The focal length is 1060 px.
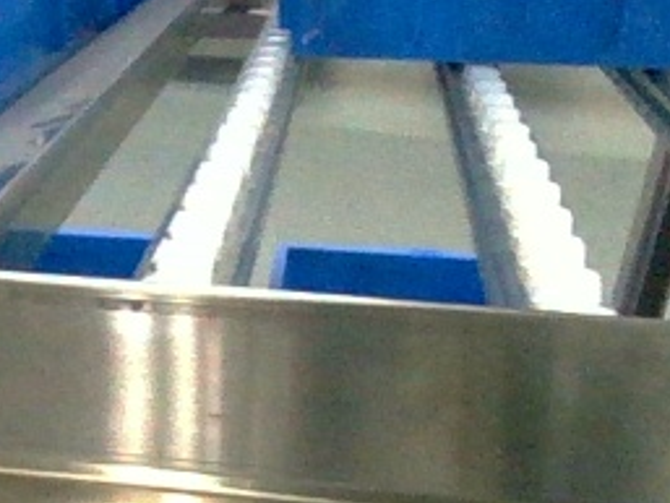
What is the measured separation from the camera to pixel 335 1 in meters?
0.766

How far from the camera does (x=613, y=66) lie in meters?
0.769

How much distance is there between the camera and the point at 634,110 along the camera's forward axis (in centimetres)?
73.3

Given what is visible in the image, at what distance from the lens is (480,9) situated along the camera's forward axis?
761mm

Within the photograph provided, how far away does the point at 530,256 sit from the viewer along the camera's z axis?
460 mm

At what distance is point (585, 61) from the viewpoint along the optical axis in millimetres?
770

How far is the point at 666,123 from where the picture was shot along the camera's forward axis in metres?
0.710

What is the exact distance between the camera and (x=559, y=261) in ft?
1.488

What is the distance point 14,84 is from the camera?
596 millimetres
